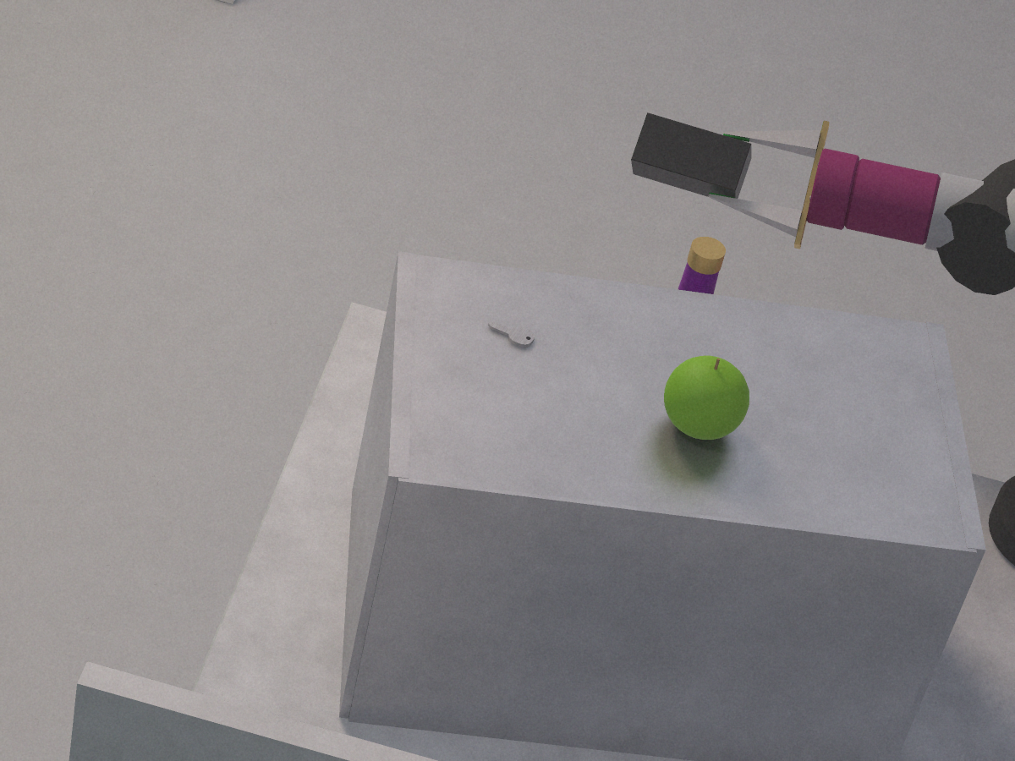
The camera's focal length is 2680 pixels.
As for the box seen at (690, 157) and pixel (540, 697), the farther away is the box seen at (690, 157).
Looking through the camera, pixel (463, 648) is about 216 cm away.
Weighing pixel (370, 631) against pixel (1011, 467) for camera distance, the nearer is pixel (370, 631).
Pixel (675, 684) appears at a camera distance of 219 cm.
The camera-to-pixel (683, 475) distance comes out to 209 cm.
